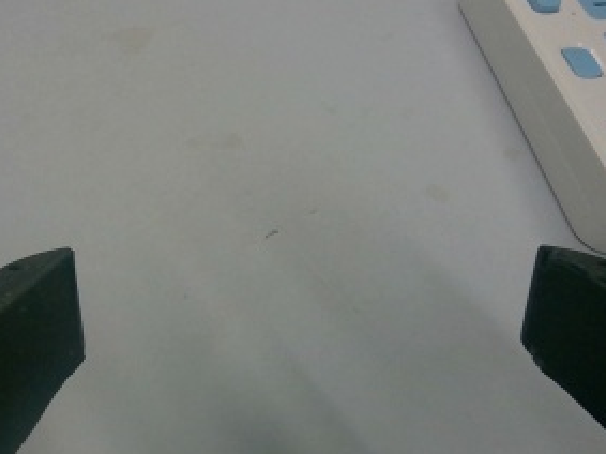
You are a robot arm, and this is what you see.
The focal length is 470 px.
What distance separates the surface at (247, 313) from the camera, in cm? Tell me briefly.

The z-distance from the camera to the surface at (247, 313) is 16.2 cm.

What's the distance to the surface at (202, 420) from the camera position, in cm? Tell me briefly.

The distance from the camera to the surface at (202, 420) is 14.1 cm.

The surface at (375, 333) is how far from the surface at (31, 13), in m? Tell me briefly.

The distance from the surface at (31, 13) to the surface at (375, 333) is 0.244 m.

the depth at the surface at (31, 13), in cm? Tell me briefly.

Looking through the camera, the surface at (31, 13) is about 24.2 cm away.

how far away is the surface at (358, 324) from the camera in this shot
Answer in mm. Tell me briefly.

The z-distance from the camera to the surface at (358, 324) is 163 mm.

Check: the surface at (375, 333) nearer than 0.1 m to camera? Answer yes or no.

no

